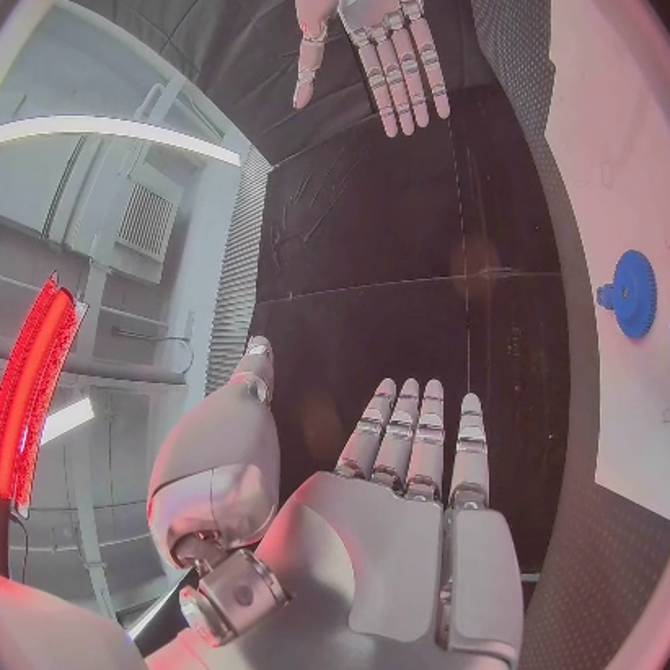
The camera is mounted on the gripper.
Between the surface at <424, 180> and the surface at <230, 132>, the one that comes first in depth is the surface at <424, 180>.
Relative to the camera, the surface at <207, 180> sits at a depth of 1747 mm.
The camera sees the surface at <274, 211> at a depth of 1181 mm.
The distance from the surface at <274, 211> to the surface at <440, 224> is 901 mm.
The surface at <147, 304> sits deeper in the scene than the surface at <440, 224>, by 735 mm.
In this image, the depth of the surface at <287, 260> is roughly 1047 mm.
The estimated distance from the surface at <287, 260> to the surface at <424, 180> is 686 mm.
